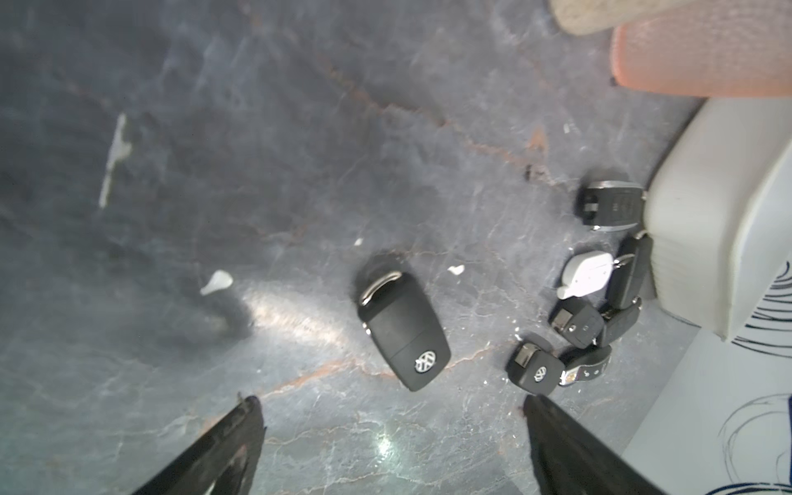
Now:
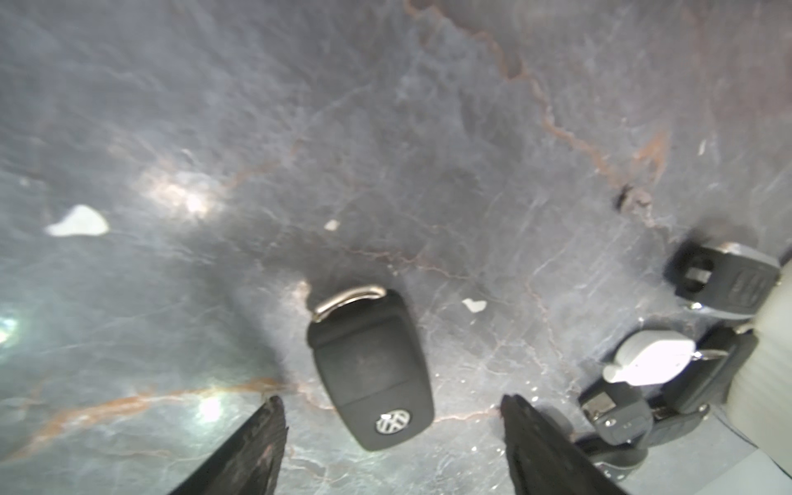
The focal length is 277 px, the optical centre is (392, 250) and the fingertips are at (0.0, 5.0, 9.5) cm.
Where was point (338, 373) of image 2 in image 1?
[384, 334]
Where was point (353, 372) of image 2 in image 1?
[394, 331]
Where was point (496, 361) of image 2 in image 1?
[481, 307]
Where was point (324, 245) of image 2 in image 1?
[356, 256]
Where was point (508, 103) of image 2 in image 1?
[443, 140]
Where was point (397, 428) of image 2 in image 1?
[429, 365]
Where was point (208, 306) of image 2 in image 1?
[293, 317]
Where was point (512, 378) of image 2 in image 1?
[496, 317]
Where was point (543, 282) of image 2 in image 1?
[496, 241]
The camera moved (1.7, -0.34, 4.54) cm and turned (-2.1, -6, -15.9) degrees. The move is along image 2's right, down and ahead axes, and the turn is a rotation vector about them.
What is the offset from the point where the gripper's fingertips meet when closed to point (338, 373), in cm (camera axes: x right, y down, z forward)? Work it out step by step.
Same point in image 1: (384, 334)
Lens distortion: small
Without the rotation = (384, 334) rotated by (2.1, 6, 15.9) degrees = (392, 322)
Disparity in x = 392 − 338 = 54 px
Pixels from centre = 392 − 392 = 0 px
Depth = (focal length × move right − pixels from centre × move ahead) ÷ disparity = (277 × 1.7 − 0 × 4.54) ÷ 54 = (470.9 − 0) ÷ 54 = 470.9 ÷ 54 = 8.7 cm
Right of the camera ≈ -1.7 cm
Down from the camera ≈ 3.6 cm
Offset = (right, down, depth) − fingertips = (-1.7, 3.6, 8.7) − (0.0, 5.0, 9.5) = (-1.7, -1.4, -0.8) cm
Would the fingertips close on that exact spot? maybe
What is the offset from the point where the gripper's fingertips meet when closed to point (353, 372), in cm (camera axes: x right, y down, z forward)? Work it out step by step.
Same point in image 1: (394, 331)
Lens distortion: small
Without the rotation = (394, 331) rotated by (2.1, 6, 15.9) degrees = (402, 322)
Disparity in y = 322 − 372 = -50 px
Pixels from centre = 322 − 250 = 72 px
Depth = (focal length × move down − pixels from centre × move ahead) ÷ disparity = (277 × (-0.34) − 72 × 4.54) ÷ (-50) = (-94.18 − 326.88) ÷ (-50) = -421.06 ÷ (-50) = 8.4 cm
Right of the camera ≈ -1.2 cm
Down from the camera ≈ 3.5 cm
Offset = (right, down, depth) − fingertips = (-1.2, 3.5, 8.4) − (0.0, 5.0, 9.5) = (-1.2, -1.5, -1.1) cm
Would the fingertips close on that exact spot? no
